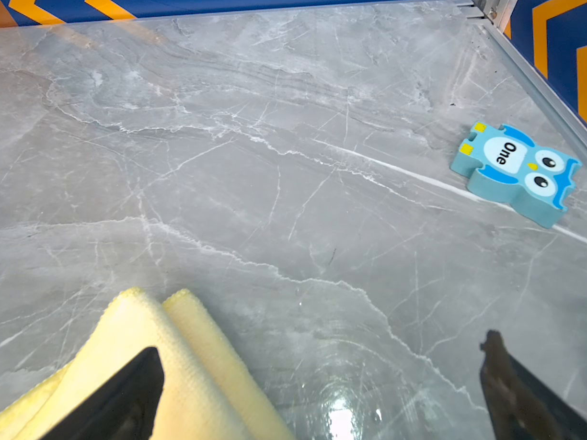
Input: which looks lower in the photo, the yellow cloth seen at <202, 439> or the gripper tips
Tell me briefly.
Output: In the photo, the yellow cloth seen at <202, 439> appears lower than the gripper tips.
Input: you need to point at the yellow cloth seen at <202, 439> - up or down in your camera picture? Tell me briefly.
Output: Down, as the camera sees it.
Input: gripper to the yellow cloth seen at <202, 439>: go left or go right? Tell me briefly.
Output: Left, as far as I can tell.
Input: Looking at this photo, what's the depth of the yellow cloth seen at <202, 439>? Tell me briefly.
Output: Around 0.119 m.
